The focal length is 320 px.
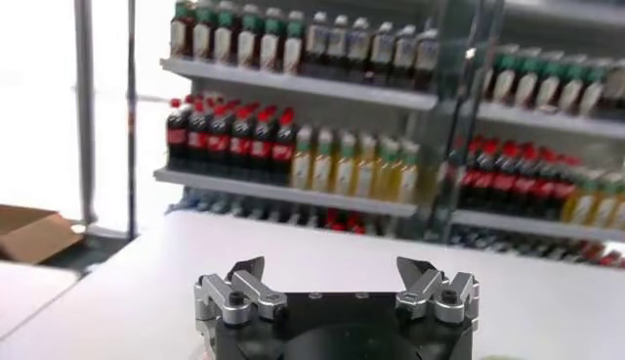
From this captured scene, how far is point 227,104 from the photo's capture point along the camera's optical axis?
46.00 inches

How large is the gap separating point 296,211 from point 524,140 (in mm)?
1030

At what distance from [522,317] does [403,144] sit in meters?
0.748

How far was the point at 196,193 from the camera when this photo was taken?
1.305 meters

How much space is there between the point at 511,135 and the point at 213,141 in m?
1.219

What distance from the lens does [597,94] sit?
104.6 centimetres

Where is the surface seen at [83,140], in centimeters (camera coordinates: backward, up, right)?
(-171.7, 24.0, -123.2)

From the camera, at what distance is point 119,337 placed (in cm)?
30.5

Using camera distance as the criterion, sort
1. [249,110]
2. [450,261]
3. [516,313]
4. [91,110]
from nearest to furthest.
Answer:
1. [516,313]
2. [450,261]
3. [249,110]
4. [91,110]

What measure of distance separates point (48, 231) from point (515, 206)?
211.6 centimetres

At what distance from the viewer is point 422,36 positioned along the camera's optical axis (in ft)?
3.389

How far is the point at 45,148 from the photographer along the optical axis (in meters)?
1.752

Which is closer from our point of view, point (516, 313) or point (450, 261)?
point (516, 313)

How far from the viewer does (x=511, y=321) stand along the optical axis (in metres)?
0.420

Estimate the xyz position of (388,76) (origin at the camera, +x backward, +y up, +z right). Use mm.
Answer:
(-1054, 354, 248)

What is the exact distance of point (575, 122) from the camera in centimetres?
103.5

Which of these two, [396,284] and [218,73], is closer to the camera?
[396,284]

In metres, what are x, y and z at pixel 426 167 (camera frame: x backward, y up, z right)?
(-1.050, 0.056, 0.371)

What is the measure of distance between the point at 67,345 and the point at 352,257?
370mm

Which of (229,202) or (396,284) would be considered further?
(229,202)

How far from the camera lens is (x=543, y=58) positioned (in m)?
1.042

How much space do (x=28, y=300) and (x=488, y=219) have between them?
1.171m

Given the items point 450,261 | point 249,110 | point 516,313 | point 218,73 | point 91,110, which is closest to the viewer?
point 516,313
